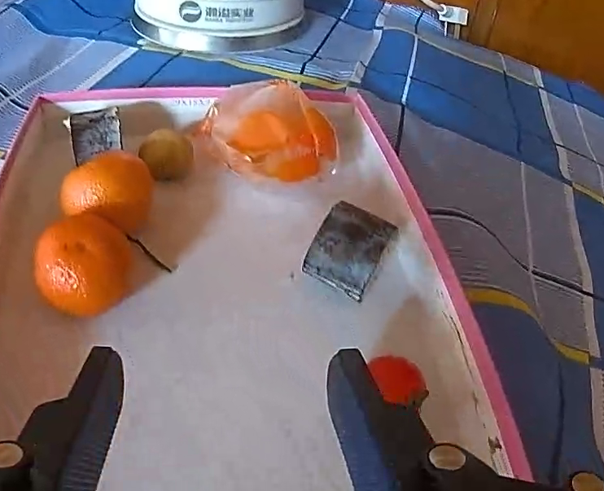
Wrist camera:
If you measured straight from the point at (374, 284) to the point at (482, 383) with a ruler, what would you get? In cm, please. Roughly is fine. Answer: Roughly 7 centimeters in a straight line.
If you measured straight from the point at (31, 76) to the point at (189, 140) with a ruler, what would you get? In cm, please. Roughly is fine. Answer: Roughly 16 centimeters in a straight line.
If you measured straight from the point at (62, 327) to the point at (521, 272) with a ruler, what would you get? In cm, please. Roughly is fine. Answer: Roughly 22 centimeters in a straight line.
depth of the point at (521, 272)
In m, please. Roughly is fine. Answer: I'd estimate 0.25 meters.
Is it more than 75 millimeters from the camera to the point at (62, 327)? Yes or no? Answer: yes
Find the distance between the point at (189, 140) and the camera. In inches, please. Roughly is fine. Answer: Somewhere near 10 inches.
